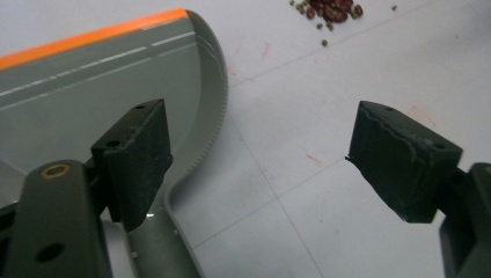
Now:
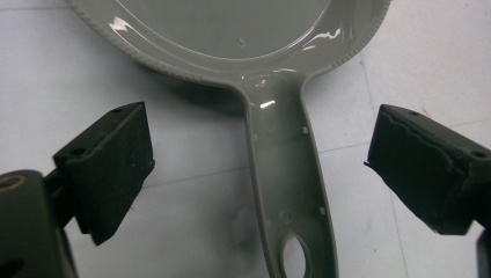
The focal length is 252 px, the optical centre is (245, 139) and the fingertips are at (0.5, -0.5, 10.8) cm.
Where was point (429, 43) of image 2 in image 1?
[294, 101]
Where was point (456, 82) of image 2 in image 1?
[330, 123]
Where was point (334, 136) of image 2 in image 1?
[234, 210]
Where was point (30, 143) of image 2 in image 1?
out of view
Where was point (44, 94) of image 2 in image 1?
out of view
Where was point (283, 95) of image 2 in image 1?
[155, 206]
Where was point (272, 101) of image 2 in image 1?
[151, 213]
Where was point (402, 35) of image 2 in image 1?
[269, 103]
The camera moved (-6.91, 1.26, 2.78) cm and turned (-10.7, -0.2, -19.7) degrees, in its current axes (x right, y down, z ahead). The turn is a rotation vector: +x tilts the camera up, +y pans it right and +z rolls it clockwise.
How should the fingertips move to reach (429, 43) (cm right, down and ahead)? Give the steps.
In image 1: (294, 101)
Lens distortion: small
Corrected for the turn = (294, 101) rotated by (10.7, 0.2, 19.7) degrees = (315, 72)
Parallax in x = 315 - 429 = -114 px
Pixels from centre = 315 - 245 = 70 px
Depth = (focal length * move right - pixels from centre * move ahead) / parallax = (252 * (-6.91) - 70 * 2.78) / (-114) = (-1741.32 - 194.6) / (-114) = -1935.92 / (-114) = 17.0 cm
Right of the camera = (x - centre x) * depth / focal length = (429 - 245) * 17.0 / 252 = 12.4 cm
Down from the camera = (y - centre y) * depth / focal length = (43 - 139) * 17.0 / 252 = -6.5 cm
Offset = (right, down, depth) - fingertips = (12.4, -6.5, 17.0) - (0.5, -0.5, 10.8) = (11.9, -6.0, 6.2) cm
Is that point where the fingertips would close? no
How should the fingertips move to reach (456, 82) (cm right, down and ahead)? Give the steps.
In image 1: (330, 123)
Lens distortion: small
Corrected for the turn = (330, 123) rotated by (10.7, 0.2, 19.7) degrees = (341, 106)
Parallax in x = 341 - 456 = -115 px
Pixels from centre = 341 - 245 = 96 px
Depth = (focal length * move right - pixels from centre * move ahead) / parallax = (252 * (-6.91) - 96 * 2.78) / (-115) = (-1741.32 - 266.88) / (-115) = -2008.2 / (-115) = 17.5 cm
Right of the camera: about 14.8 cm
Down from the camera: about -4.0 cm
Offset = (right, down, depth) - fingertips = (14.8, -4.0, 17.5) - (0.5, -0.5, 10.8) = (14.3, -3.5, 6.7) cm
Is that point where the fingertips would close? no
